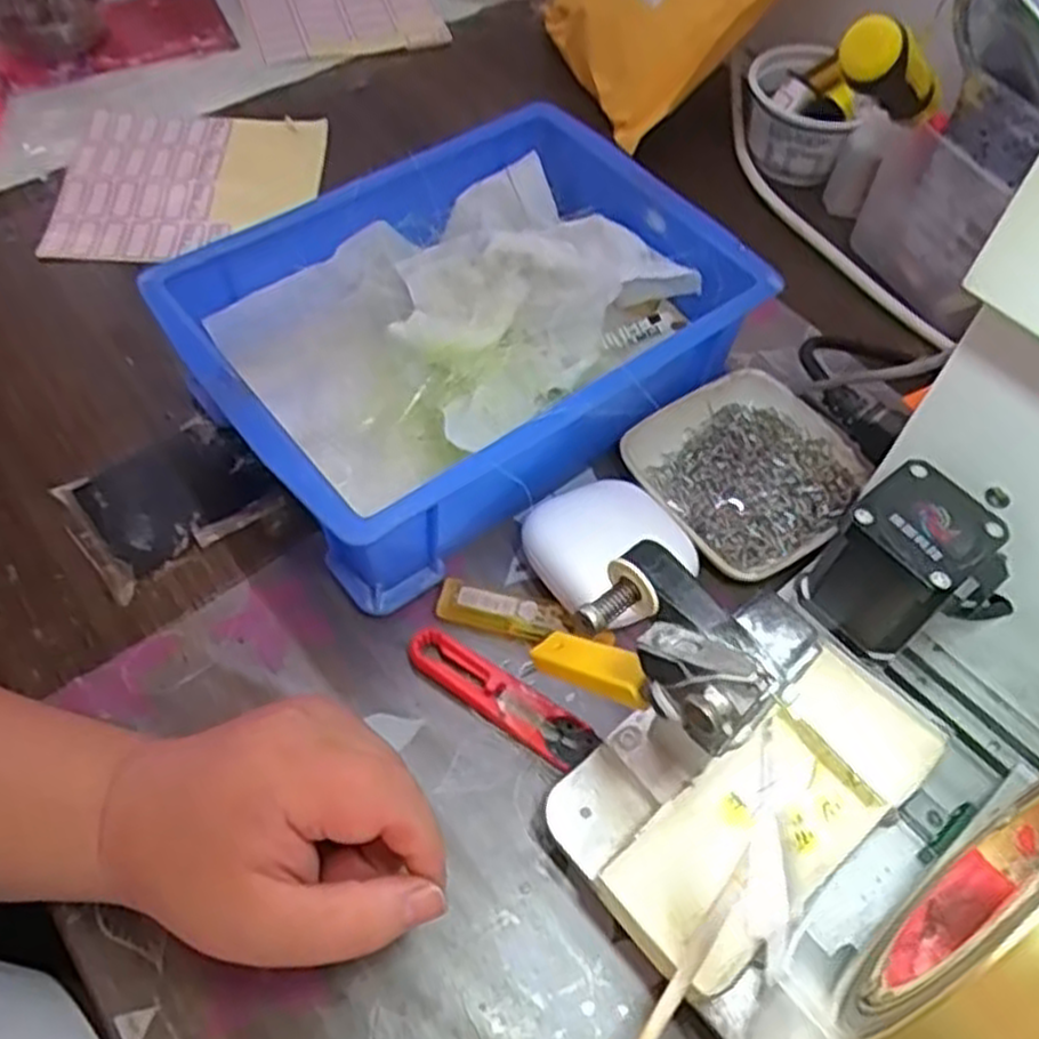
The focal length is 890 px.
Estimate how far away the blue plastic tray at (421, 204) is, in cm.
43.1
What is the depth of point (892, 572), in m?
0.293
